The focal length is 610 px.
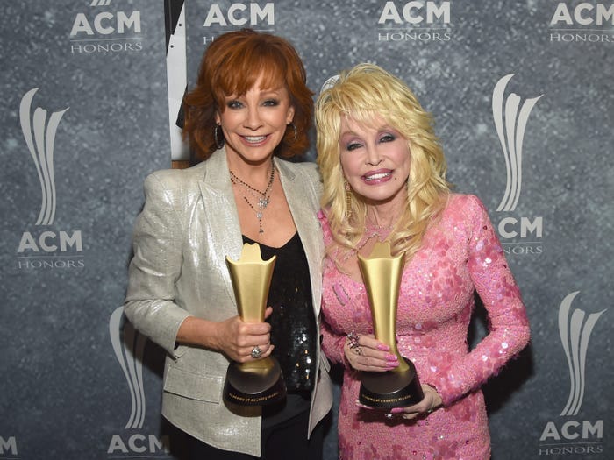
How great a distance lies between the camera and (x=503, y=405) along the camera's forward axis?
2.45 meters

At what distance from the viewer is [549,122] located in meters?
2.27

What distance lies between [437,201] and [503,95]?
83 centimetres

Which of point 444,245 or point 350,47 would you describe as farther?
point 350,47

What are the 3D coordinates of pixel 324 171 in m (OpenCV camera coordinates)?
(0.05, -0.17, 1.73)

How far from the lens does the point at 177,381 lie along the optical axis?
163 cm

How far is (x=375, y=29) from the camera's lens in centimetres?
220

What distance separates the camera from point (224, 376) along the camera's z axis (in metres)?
1.60

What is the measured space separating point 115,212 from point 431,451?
142cm

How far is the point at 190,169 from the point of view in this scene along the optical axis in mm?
1679

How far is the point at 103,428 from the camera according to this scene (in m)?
2.45

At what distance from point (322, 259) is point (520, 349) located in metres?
0.56

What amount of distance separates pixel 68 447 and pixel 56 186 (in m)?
1.05

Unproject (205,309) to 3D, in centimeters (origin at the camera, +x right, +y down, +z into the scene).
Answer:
(-27, 21, 162)

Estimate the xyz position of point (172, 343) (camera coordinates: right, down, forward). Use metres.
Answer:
(-0.35, 0.29, 1.58)

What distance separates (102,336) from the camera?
7.86ft

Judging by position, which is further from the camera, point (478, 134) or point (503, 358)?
point (478, 134)

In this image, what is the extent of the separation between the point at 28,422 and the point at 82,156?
110cm

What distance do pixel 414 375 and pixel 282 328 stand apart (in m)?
0.37

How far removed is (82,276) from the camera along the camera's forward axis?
2.36m
